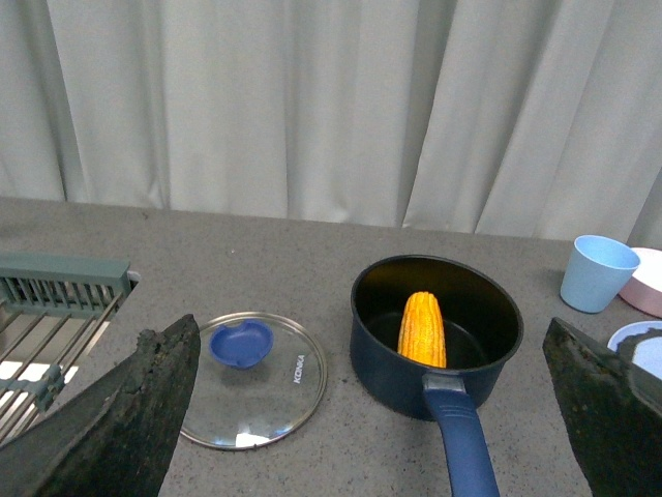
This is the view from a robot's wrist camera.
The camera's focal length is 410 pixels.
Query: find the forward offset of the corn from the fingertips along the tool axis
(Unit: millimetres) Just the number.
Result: 223
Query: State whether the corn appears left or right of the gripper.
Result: right
